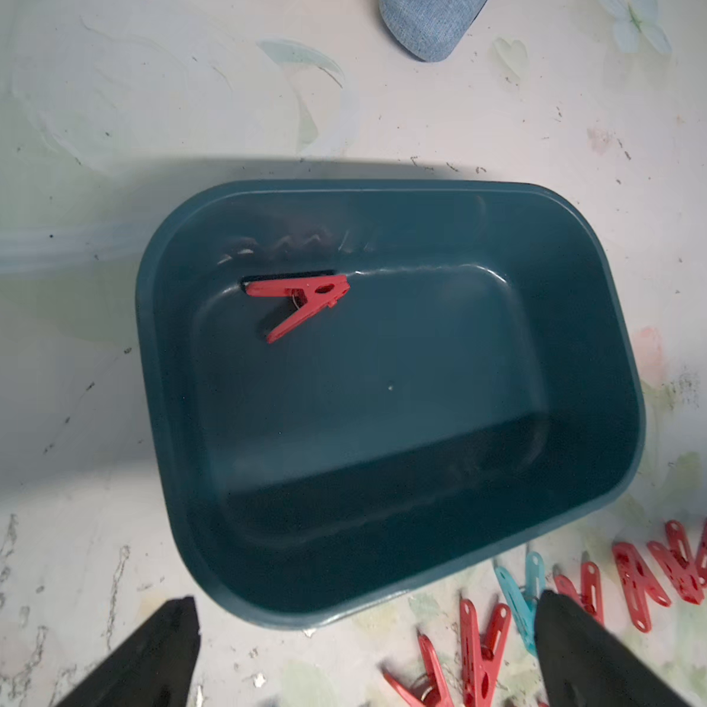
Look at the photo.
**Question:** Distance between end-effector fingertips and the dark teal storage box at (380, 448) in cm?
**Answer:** 13.6 cm

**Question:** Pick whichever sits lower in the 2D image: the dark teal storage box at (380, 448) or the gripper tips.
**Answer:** the gripper tips

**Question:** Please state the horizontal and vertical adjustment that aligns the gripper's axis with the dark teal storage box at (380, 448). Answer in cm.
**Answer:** right: 0.8 cm, down: 5.2 cm

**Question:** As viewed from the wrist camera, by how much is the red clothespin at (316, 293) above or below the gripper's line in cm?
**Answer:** up: 2.6 cm

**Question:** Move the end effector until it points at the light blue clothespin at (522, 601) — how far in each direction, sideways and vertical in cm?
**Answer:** right: 9.5 cm, down: 13.6 cm

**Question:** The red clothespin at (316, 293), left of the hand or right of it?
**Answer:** left

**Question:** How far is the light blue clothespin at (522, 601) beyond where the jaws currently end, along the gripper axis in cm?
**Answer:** 9.6 cm

